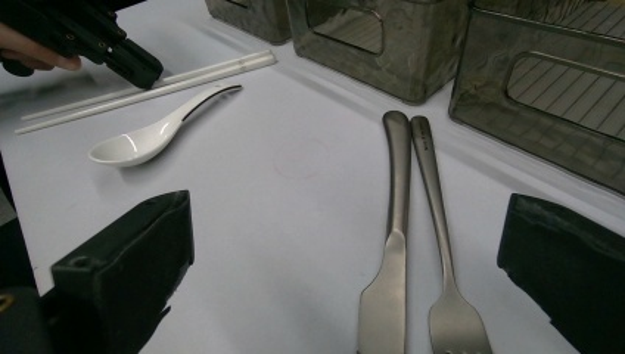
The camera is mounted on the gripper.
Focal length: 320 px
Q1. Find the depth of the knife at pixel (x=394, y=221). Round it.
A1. The camera sees the knife at pixel (x=394, y=221) at a depth of 7 in.

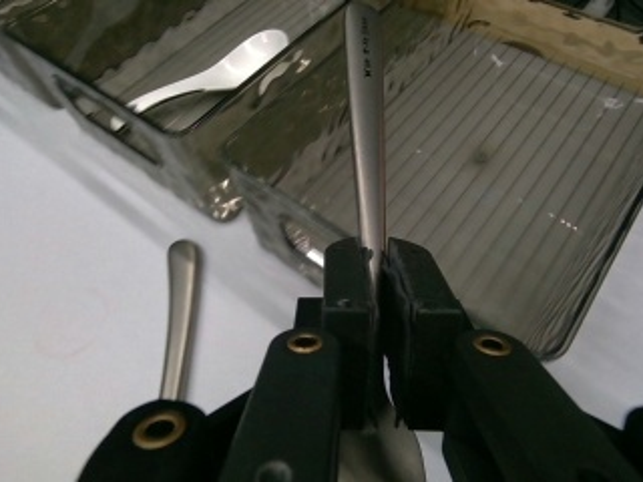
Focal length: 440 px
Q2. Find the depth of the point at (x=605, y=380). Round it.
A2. The camera sees the point at (x=605, y=380) at a depth of 8 in.

